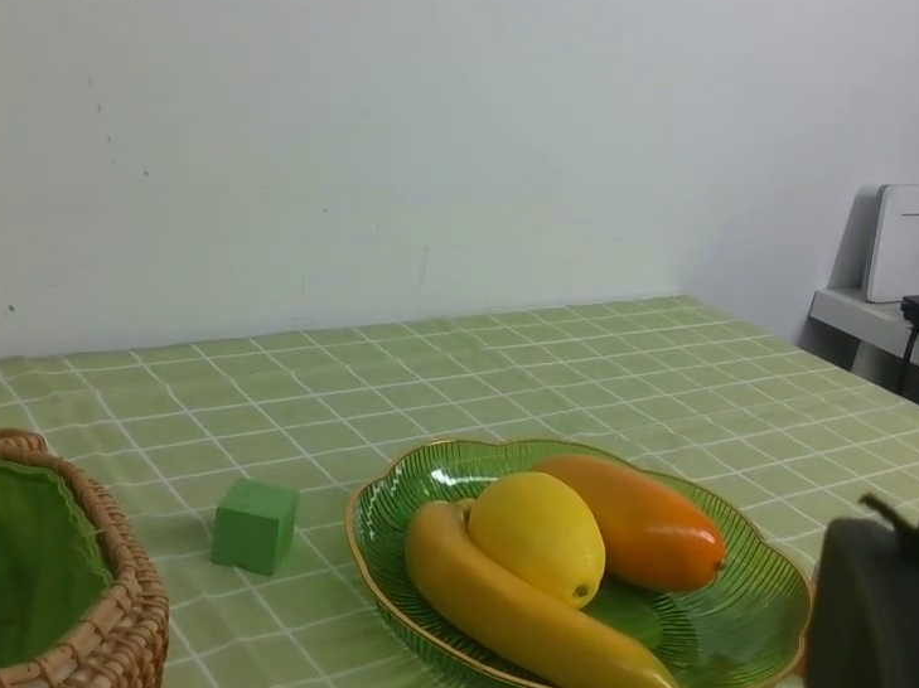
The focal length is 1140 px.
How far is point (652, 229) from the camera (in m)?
1.02
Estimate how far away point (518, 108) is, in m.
0.89
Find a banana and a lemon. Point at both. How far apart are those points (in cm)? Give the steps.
Banana: at (583, 655), depth ≈ 51.8 cm
Lemon: at (532, 526), depth ≈ 57.7 cm
Gap across the image ≈ 5.1 cm
Depth gap = 57.7 - 51.8 = 5.9 cm
Straight-line distance = sqrt(gap across the image^2 + depth gap^2) = sqrt(5.1^2 + 5.9^2) = 7.8 cm
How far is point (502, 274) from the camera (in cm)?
94.6
